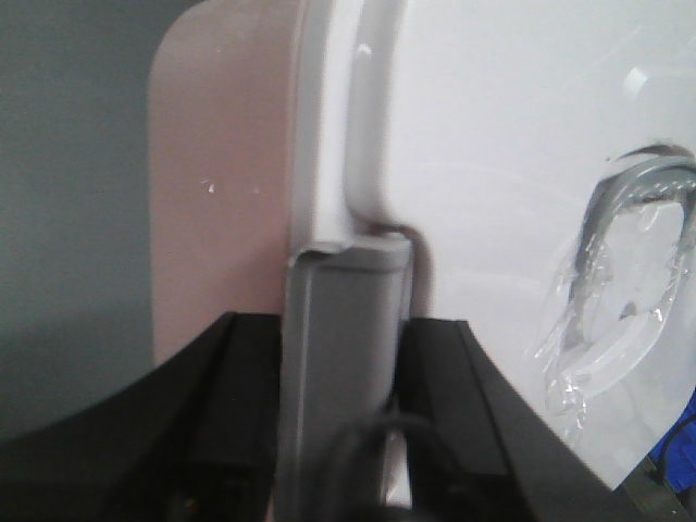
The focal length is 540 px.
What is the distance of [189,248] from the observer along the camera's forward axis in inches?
5.24

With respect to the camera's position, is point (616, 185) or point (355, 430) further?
point (616, 185)

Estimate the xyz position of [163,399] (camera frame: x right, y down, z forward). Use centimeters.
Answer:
(-2.3, 2.2, 7.3)

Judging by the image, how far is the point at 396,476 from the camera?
119 mm

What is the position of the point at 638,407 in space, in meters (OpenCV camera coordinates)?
(0.133, 0.075, 0.236)

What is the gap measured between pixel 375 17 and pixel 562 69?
0.173 feet

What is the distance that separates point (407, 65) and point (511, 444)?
6.4cm

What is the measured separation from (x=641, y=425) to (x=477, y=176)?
19.7 centimetres

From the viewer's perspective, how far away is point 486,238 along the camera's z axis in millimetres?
124

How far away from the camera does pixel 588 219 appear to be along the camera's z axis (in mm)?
155

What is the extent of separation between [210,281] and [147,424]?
0.06 meters

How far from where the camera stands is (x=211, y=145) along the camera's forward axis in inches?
4.64

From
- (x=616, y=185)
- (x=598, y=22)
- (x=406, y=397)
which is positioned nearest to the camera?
(x=406, y=397)

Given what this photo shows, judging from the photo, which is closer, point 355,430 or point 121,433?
point 121,433

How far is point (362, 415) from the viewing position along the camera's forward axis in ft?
0.32

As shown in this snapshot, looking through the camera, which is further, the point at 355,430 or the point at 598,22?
the point at 598,22

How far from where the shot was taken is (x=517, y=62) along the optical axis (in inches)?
4.48

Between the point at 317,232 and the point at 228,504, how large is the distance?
49 mm

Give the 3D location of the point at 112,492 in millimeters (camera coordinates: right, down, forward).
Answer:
(-23, 26, 55)

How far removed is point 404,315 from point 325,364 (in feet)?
0.07

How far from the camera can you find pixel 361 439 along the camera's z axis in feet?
0.33

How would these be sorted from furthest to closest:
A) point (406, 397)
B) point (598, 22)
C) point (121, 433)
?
point (598, 22)
point (406, 397)
point (121, 433)

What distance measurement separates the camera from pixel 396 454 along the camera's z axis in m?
0.11
